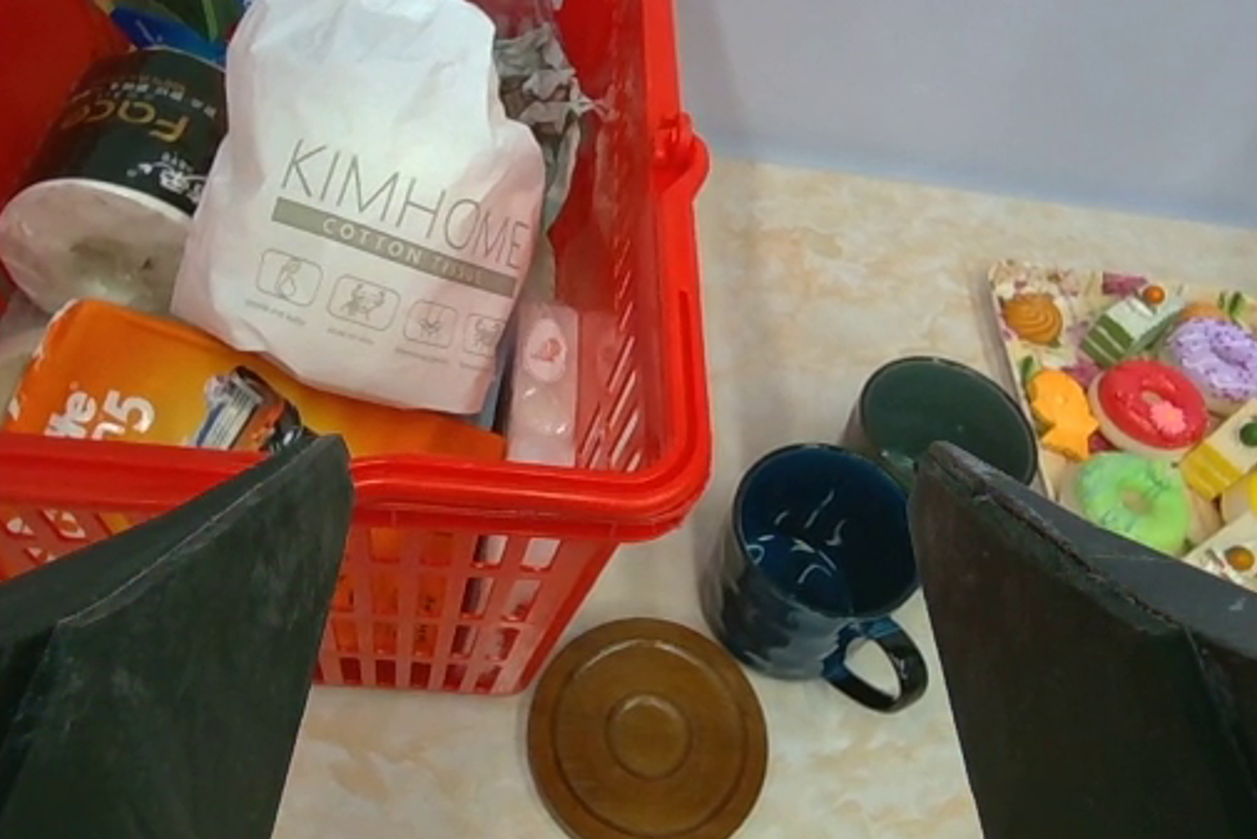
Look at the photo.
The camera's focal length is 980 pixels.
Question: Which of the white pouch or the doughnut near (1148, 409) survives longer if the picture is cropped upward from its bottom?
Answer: the white pouch

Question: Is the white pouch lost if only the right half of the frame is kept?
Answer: yes

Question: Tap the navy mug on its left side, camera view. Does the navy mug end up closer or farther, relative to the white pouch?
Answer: farther

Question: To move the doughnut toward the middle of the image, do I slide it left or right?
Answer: left

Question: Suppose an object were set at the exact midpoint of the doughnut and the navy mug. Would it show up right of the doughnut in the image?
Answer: no

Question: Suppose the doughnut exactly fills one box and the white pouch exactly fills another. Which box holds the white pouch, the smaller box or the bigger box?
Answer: the bigger box

